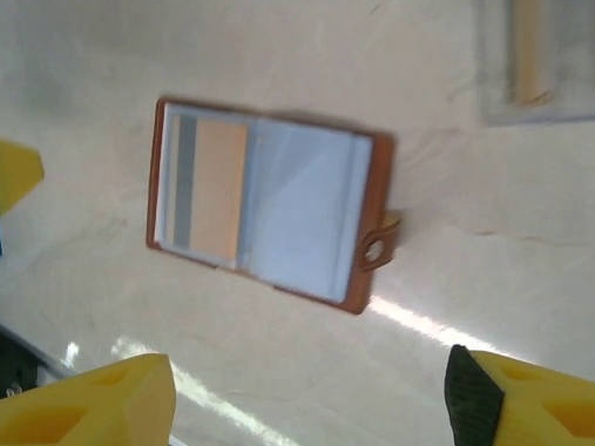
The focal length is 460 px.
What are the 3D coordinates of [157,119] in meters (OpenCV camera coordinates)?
(-0.091, -0.068, 0.299)

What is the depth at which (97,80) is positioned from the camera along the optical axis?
0.321 meters

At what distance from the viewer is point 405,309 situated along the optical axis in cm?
26.1

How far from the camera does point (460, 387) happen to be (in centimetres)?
8.6

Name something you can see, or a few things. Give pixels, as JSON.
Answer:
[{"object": "clear plastic box", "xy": [592, 24]}]

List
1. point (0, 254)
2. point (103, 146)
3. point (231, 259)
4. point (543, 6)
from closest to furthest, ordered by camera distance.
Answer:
point (543, 6) < point (231, 259) < point (103, 146) < point (0, 254)

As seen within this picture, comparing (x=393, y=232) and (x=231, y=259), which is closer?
(x=393, y=232)

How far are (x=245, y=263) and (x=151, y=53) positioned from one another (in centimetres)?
15.0

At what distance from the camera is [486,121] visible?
22.1 centimetres

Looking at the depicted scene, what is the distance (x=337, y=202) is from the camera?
0.255 meters

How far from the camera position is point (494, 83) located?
0.708 feet

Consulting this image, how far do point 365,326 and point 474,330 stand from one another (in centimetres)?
6.1

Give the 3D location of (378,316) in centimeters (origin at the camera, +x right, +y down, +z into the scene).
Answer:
(4.7, 5.4, 26.9)

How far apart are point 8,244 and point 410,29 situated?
0.373m

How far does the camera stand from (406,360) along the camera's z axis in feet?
0.878

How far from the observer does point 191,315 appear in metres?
0.330

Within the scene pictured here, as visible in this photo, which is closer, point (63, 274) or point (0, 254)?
point (63, 274)
